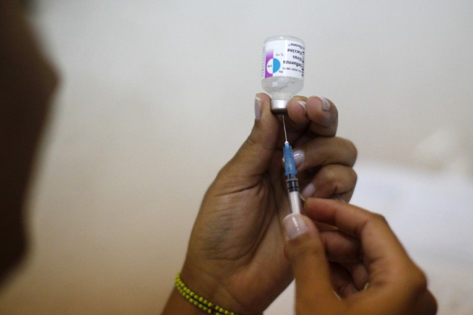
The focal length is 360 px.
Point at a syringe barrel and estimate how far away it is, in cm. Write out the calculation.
Pixel: (294, 194)
Endpoints: (291, 174), (296, 212)
Apparent span = sqrt((296 - 291)^2 + (212 - 174)^2) = 38 px
True span ≈ 2.1 cm
Depth = focal length * true span / apparent span = 360 * 2.1 / 38 = 19.9 cm
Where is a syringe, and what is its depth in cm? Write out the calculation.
Pixel: (290, 176)
Endpoints: (283, 115), (295, 212)
Apparent span = sqrt((295 - 283)^2 + (212 - 115)^2) = 98 px
True span ≈ 5.5 cm
Depth = focal length * true span / apparent span = 360 * 5.5 / 98 = 20.2 cm
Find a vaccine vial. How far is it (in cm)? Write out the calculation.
Pixel: (283, 70)
Endpoints: (279, 113), (285, 36)
Apparent span = sqrt((285 - 279)^2 + (113 - 36)^2) = 77 px
True span ≈ 4.4 cm
Depth = focal length * true span / apparent span = 360 * 4.4 / 77 = 20.6 cm
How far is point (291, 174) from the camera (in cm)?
20.5
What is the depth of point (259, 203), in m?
0.238
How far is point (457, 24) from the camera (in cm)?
28.5
